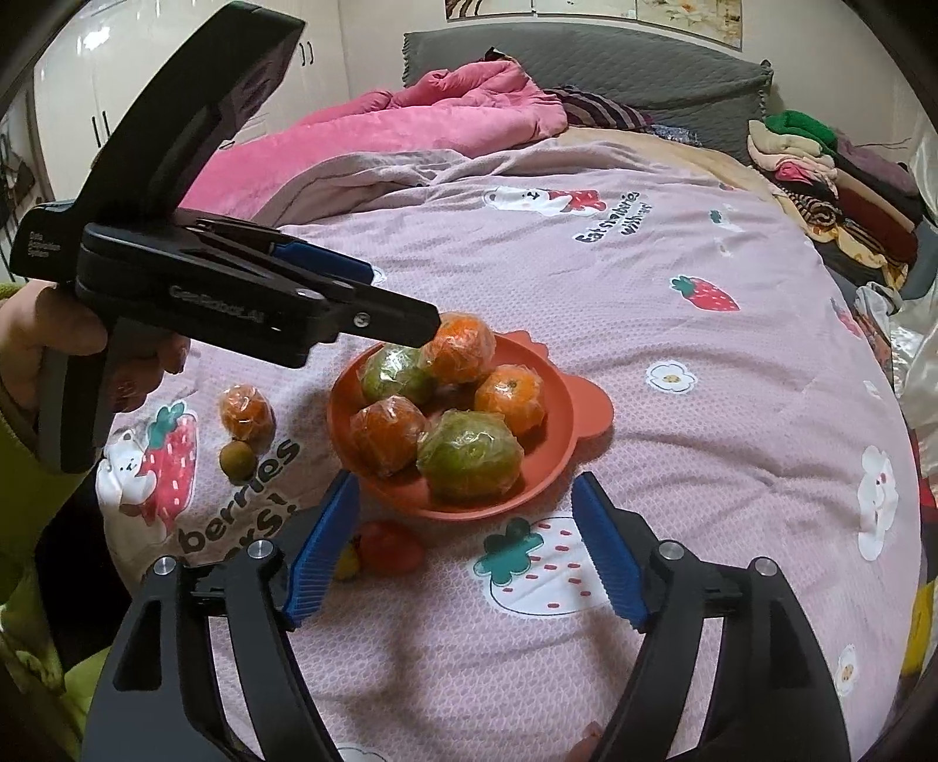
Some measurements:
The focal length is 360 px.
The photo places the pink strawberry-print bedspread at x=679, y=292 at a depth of 0.29 metres.
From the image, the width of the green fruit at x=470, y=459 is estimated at 0.05 metres.
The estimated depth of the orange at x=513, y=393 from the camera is 0.19 metres.
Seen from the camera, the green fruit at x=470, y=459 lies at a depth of 0.16 metres.
